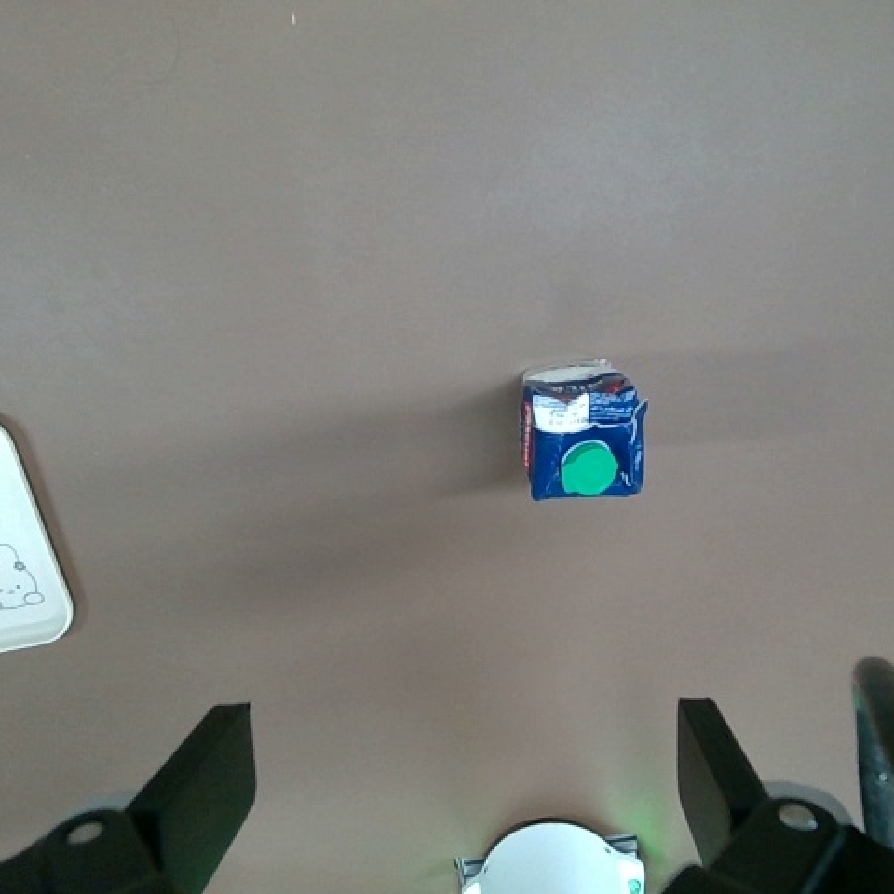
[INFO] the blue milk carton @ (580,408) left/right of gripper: right
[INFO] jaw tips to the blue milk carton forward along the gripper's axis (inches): 10.5
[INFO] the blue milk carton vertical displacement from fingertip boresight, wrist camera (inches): up by 2.1
